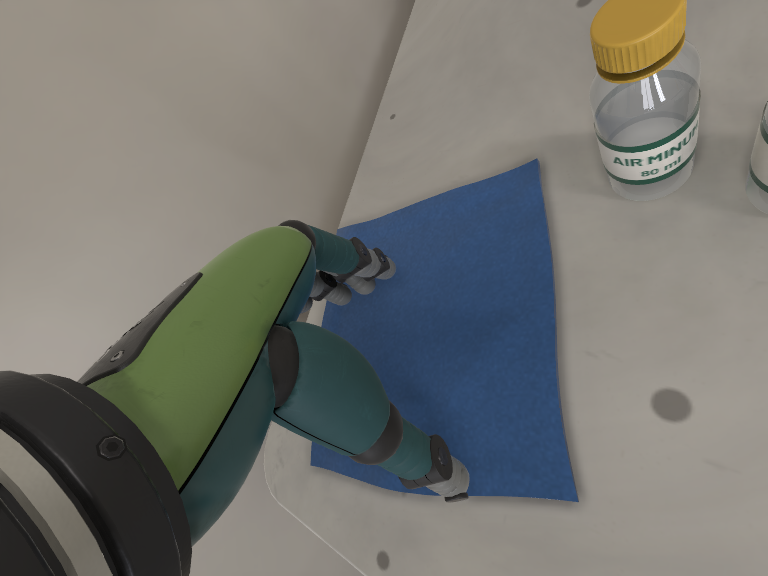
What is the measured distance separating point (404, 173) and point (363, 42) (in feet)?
0.630

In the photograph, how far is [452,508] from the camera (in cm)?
20.8

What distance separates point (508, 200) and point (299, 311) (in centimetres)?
18.2

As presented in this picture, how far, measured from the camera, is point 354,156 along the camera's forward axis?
1.350ft

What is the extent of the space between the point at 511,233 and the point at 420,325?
8.5 centimetres

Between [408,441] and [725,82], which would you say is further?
[725,82]

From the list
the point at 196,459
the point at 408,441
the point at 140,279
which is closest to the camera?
the point at 196,459

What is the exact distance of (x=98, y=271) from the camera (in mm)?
248

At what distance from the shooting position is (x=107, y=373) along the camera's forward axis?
0.077 m

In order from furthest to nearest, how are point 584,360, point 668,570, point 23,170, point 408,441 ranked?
point 23,170
point 584,360
point 668,570
point 408,441

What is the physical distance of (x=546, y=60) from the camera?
270 mm

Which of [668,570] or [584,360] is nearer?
[668,570]

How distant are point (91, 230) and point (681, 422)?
0.346 metres

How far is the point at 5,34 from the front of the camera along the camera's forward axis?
204mm

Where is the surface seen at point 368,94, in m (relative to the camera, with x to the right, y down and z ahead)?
(-0.017, -0.218, 0.417)

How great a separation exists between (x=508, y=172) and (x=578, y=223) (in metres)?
0.061

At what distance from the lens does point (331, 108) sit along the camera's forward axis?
0.380m

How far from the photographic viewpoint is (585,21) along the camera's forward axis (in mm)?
261

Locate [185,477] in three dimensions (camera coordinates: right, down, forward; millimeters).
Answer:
(-36, 34, 67)

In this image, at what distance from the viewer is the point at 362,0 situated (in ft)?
1.297

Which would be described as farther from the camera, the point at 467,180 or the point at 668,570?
the point at 467,180

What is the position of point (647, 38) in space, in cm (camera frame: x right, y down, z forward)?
(8.8, -8.3, 12.3)

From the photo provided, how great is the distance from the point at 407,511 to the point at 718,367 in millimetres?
176
